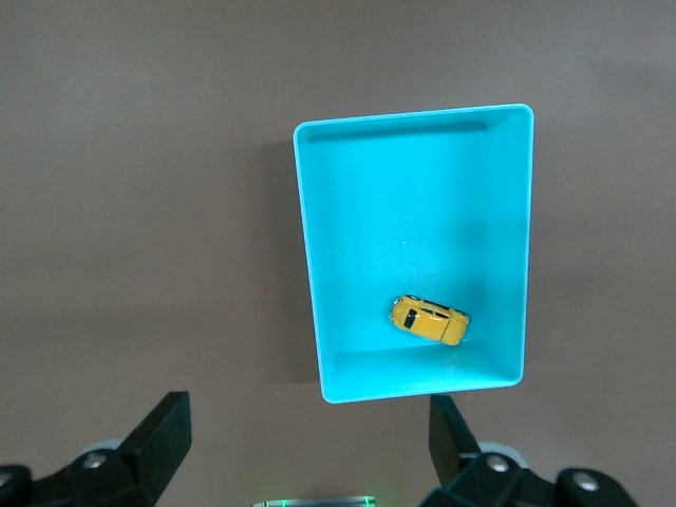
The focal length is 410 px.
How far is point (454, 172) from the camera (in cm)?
51.8
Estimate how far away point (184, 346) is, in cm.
56.4
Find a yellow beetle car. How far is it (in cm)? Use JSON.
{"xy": [433, 321], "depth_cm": 53.3}
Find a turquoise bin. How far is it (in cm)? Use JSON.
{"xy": [416, 198], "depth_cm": 52.4}
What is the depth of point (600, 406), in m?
0.614
